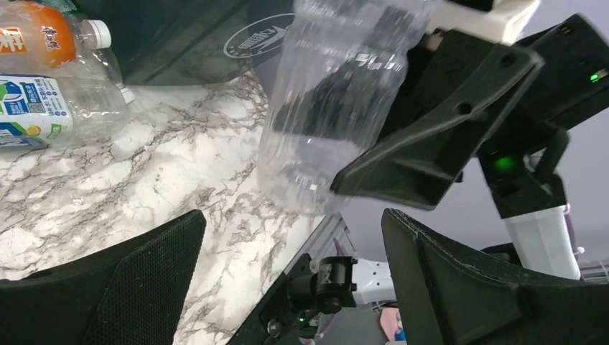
Which side edge, left or right, would the white cap at x=98, y=25 leave the frame through if it took the shortest horizontal path out?
Left
To push the white cap at x=98, y=25 off the farther of the photo's left and right edges, which side of it do I poke, right or left?
Left
